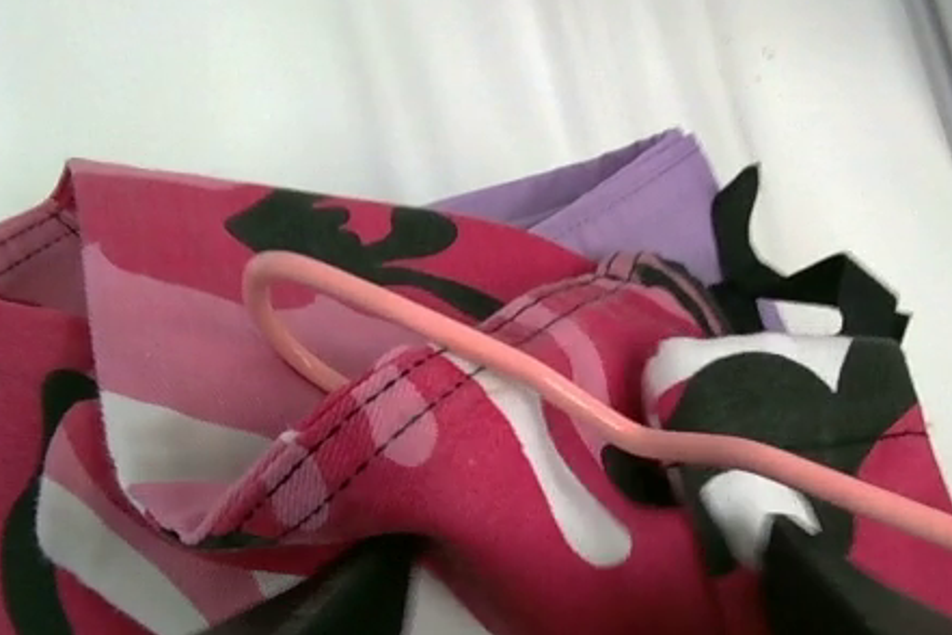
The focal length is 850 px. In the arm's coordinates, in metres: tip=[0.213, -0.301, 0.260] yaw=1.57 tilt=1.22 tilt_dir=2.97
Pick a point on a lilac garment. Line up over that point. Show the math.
Lilac garment: at (640, 195)
Going straight down, the gripper lands at: (586, 539)
Error right in the picture ≈ 0.040 m
Error up in the picture ≈ 0.111 m
Picture right, in the arm's axes = (cos(yaw), sin(yaw)) = (cos(1.57), sin(1.57)) = (0.001, 1.000)
Picture up, in the arm's axes = (-sin(yaw), cos(yaw)) = (-1.000, 0.001)
Move = error right * picture right + error up * picture up = 0.040 * (0.001, 1.000) + 0.111 * (-1.000, 0.001) = (-0.111, 0.040) m
Target = tip + move = (0.213, -0.301) + (-0.111, 0.040) = (0.102, -0.261) m
Distance to move = sqrt((-0.111)^2 + 0.040^2) = 0.118 m
Lined up to begin with (within 0.02 m)? 0.118 >= 0.02, so no
